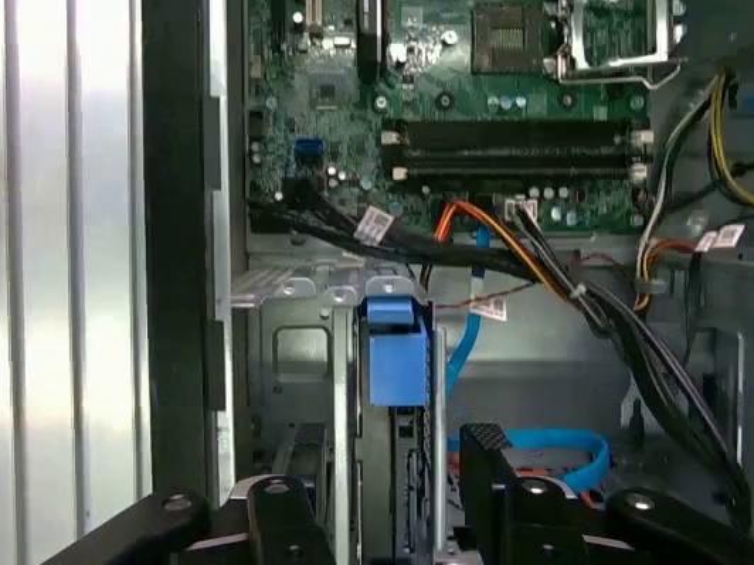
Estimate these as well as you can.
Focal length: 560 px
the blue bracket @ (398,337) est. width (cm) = 2.1
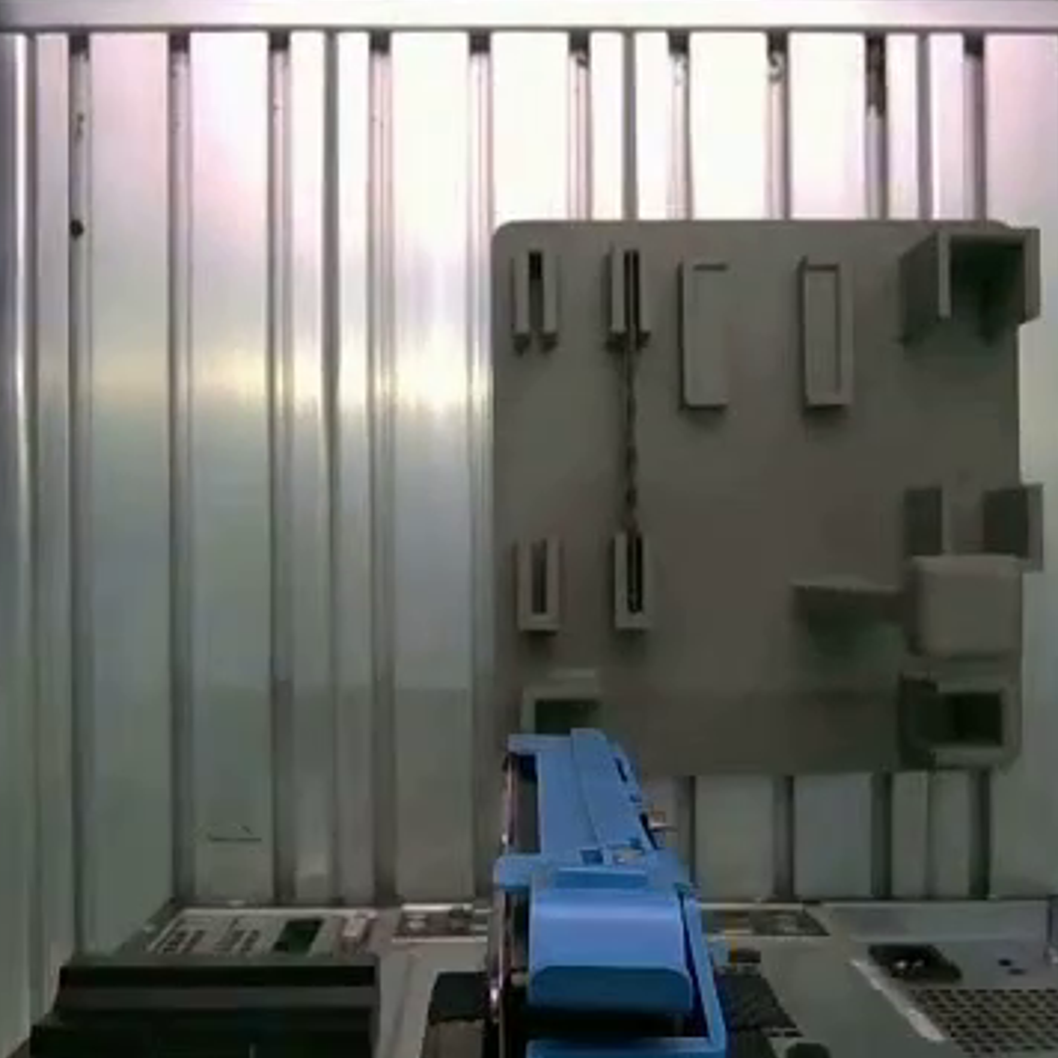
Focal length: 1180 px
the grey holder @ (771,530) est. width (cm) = 20.2
